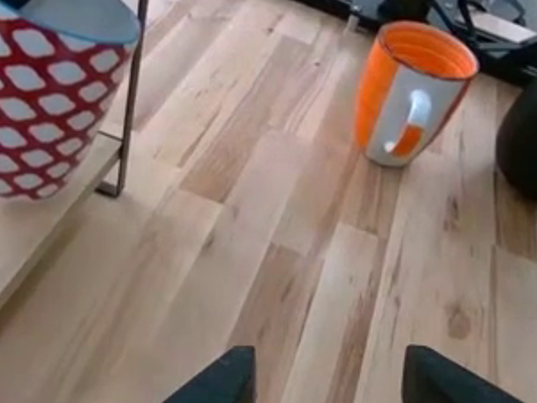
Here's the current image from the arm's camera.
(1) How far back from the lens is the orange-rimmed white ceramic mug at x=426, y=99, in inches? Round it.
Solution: 18 inches
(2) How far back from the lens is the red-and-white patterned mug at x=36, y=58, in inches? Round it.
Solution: 10 inches
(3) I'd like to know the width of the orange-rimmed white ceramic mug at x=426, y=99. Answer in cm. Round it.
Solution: 8 centimetres
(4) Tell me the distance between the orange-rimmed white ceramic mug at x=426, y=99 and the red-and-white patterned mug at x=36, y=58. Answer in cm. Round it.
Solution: 30 centimetres
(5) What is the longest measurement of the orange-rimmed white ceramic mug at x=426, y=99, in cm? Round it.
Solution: 12 centimetres
